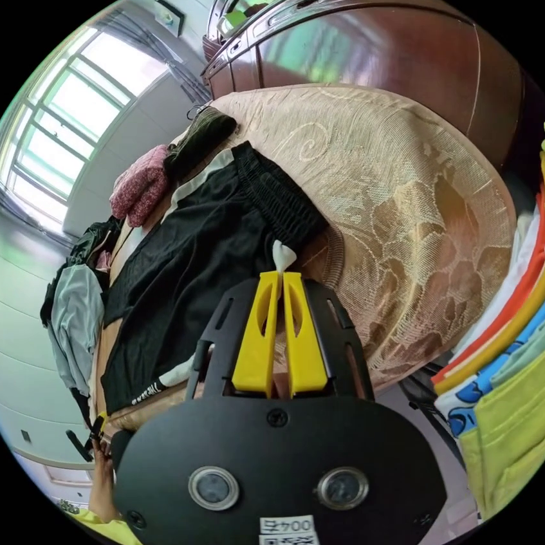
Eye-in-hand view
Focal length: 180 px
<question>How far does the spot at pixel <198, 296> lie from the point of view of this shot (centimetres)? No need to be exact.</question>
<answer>Approximately 31 cm.</answer>
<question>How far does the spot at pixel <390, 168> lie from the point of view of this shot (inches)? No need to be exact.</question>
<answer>Looks like 7 in.</answer>
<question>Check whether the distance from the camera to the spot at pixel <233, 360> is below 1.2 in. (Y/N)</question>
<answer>N.</answer>
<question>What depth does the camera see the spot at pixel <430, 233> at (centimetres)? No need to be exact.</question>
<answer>That's 14 cm.</answer>
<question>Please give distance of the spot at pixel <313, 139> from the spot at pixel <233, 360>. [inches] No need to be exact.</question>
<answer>Around 15 in, point to point.</answer>
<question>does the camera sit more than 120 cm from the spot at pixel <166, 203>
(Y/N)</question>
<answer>N.</answer>
